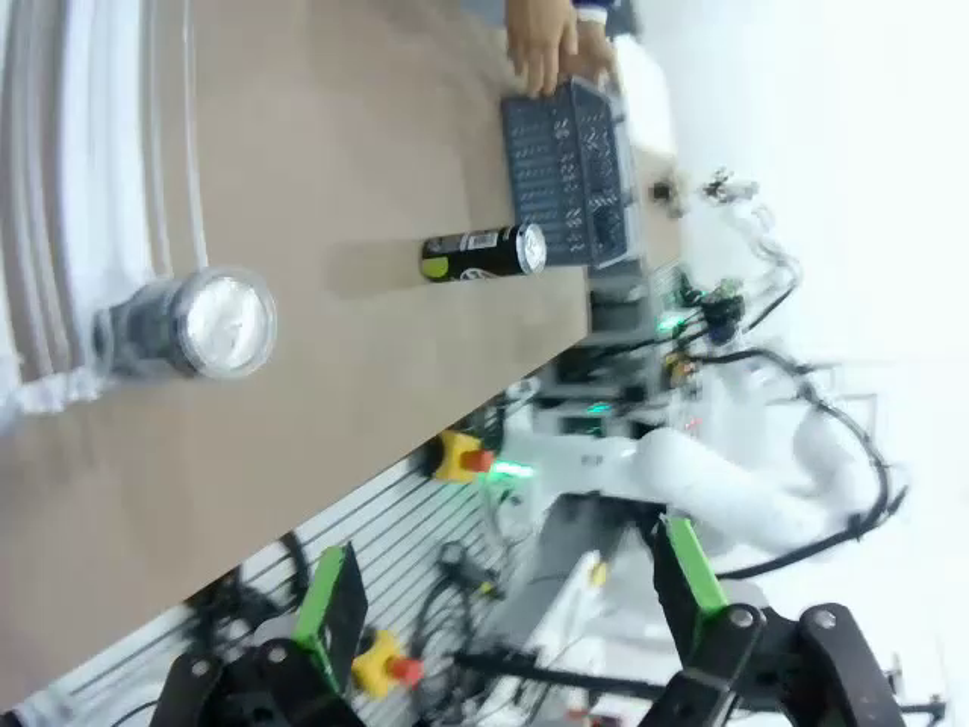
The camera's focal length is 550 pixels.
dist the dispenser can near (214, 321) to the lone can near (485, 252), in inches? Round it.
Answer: 15 in
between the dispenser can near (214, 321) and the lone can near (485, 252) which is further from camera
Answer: the lone can
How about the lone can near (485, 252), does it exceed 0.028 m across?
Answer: yes
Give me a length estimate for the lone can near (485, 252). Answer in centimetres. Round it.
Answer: 15 cm
